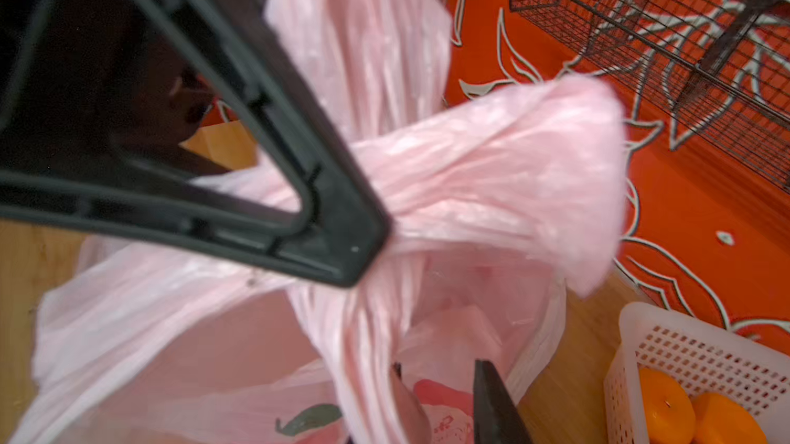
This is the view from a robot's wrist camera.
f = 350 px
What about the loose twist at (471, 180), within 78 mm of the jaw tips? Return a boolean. true
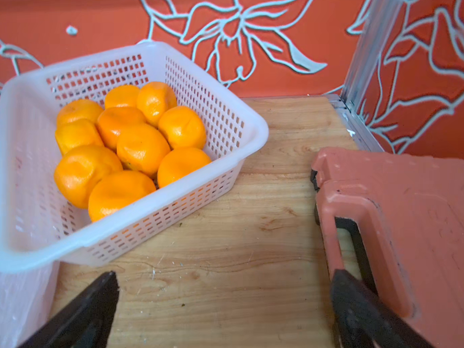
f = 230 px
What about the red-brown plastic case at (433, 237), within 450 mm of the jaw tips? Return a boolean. true
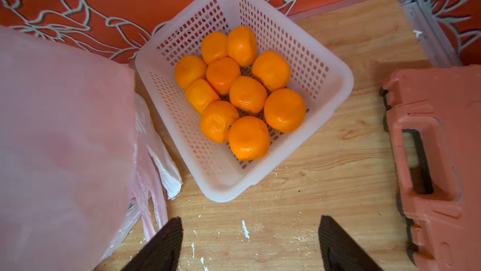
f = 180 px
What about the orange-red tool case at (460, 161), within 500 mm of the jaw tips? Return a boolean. true
